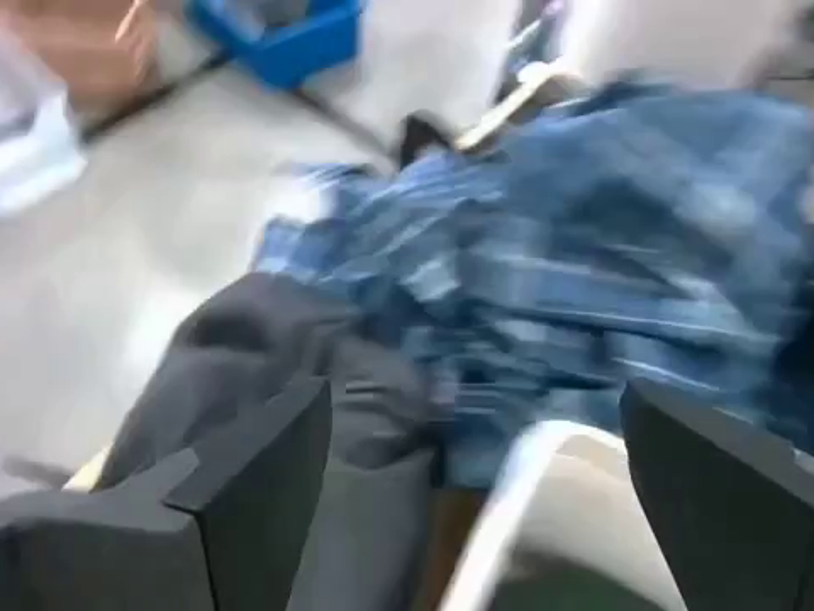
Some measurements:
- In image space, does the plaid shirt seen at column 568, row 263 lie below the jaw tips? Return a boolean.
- false
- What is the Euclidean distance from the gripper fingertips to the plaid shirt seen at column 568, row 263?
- 23.0 centimetres
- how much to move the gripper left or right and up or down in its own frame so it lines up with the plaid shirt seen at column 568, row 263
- right: 7.0 centimetres and down: 2.9 centimetres
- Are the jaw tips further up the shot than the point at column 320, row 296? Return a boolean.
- false
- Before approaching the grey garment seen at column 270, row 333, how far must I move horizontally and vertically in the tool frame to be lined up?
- left: 11.9 centimetres and down: 8.6 centimetres
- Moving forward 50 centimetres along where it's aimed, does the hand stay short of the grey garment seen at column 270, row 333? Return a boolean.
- false
